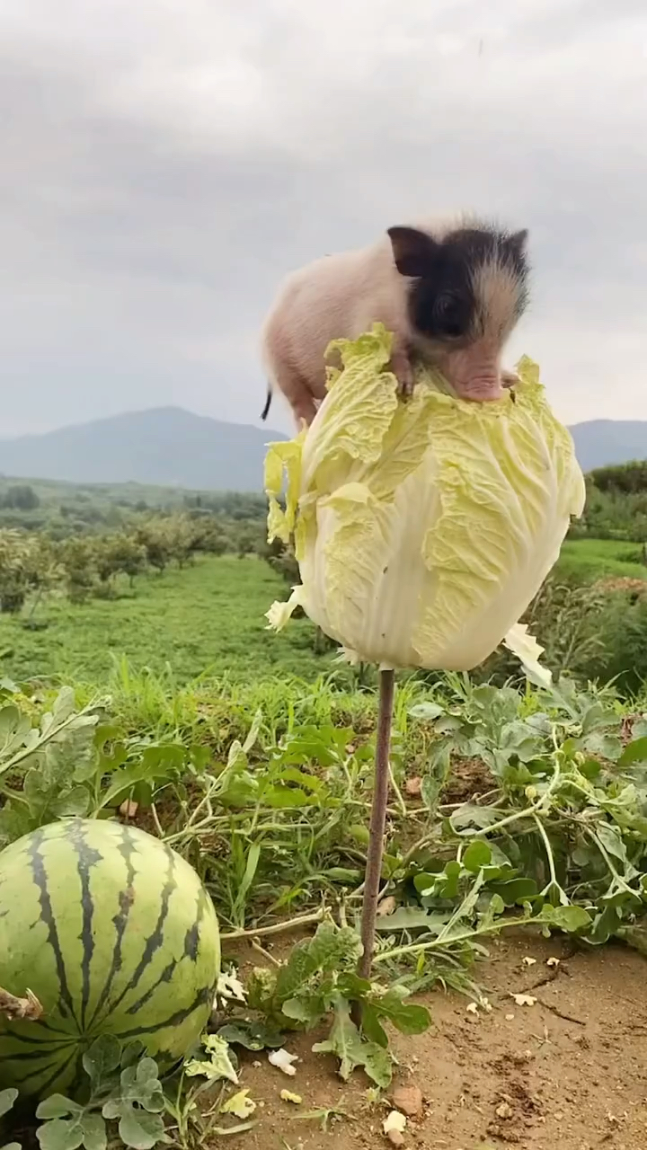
> How far is the spot at pixel <328, 433> to the piglet @ <412, 300>?
About 11.5 cm
> If I'm looking through this camera, how far away is the piglet @ <412, 300>?
About 110.2 cm
> Please report the distance between the lens and the spot at pixel <328, 433>.
About 113.1 cm
